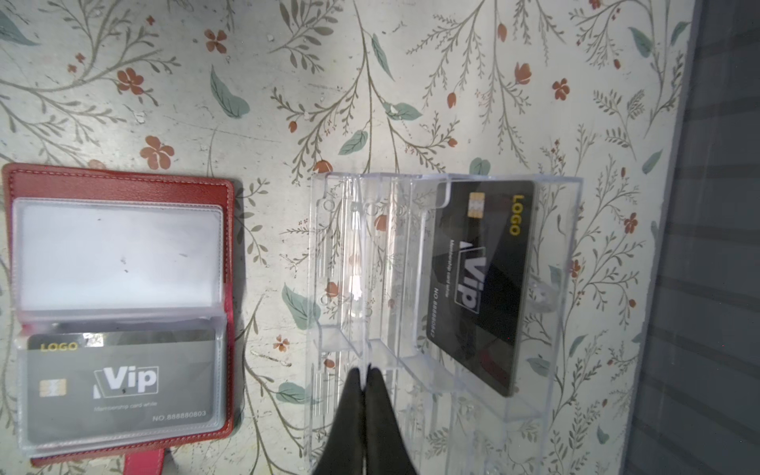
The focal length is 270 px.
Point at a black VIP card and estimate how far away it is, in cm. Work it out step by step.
Pixel: (109, 383)
Endpoints: (120, 331), (123, 434)
Size in the image = √((123 − 120)² + (434 − 331)²) = 103 px
Actual size ≈ 5.6 cm
Depth = focal length × actual size ÷ size in the image = 270 × 5.6 ÷ 103 = 14.7 cm
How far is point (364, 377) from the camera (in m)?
0.088
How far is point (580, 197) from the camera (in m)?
0.235
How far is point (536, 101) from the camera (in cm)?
21.1
